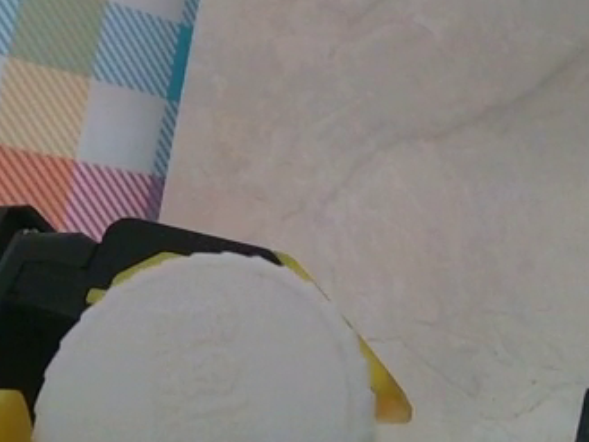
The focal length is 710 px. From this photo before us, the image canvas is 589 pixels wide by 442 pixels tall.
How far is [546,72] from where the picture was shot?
34.7 cm

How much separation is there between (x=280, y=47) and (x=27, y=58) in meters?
0.291

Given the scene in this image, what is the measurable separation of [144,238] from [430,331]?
0.264 m

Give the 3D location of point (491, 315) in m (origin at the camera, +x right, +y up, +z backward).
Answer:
(0.098, -0.047, -0.355)

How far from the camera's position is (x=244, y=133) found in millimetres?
591

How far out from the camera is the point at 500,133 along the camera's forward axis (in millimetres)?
366

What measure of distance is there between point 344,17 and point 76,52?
0.350 m

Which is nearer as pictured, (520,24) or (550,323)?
(550,323)

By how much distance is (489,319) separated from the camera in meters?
0.356

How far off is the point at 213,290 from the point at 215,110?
0.567 metres

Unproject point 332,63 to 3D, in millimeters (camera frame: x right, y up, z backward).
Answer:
(27, 114, -500)

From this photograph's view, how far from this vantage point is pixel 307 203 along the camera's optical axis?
19.69 inches

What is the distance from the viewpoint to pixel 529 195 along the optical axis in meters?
0.346

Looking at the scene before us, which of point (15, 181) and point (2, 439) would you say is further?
point (15, 181)

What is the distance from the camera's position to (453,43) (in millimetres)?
402

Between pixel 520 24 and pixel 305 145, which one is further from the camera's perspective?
pixel 305 145

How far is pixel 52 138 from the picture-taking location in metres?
0.718

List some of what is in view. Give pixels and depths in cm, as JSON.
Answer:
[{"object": "cap", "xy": [204, 417], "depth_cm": 8.3}]
